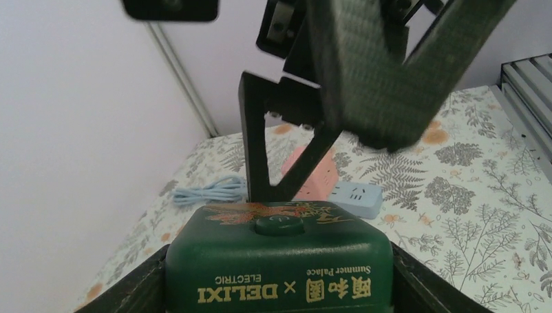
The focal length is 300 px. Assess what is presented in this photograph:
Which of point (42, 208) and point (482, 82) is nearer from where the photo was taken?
point (42, 208)

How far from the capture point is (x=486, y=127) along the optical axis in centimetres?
48.5

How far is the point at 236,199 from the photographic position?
22.28 inches

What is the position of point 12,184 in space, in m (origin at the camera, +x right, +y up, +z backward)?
(-0.398, -0.042, -0.442)

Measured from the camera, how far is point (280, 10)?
0.456ft

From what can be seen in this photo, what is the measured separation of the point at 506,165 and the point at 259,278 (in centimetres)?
47.4

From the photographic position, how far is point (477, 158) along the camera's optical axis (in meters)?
0.438

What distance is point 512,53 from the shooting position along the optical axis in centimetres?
58.9

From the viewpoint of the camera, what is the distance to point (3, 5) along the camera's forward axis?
0.456 meters

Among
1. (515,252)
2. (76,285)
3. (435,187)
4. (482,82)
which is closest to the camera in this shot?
(515,252)

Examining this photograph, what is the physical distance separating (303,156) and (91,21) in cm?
64.2

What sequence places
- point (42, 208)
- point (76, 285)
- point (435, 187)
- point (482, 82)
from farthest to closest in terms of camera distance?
point (482, 82) > point (76, 285) > point (42, 208) > point (435, 187)

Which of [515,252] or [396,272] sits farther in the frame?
[515,252]

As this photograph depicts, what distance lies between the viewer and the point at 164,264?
73 mm

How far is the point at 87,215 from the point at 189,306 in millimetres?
585

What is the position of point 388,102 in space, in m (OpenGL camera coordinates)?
(0.019, 0.009, -0.051)

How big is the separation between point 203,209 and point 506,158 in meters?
0.476

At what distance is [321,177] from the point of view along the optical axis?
0.434m

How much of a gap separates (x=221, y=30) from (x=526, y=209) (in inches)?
26.10

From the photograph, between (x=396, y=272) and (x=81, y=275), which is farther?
(x=81, y=275)

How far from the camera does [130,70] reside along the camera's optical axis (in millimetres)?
663

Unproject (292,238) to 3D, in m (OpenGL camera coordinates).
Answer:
(0.004, -0.019, -0.071)

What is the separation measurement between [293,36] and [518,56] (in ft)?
2.157
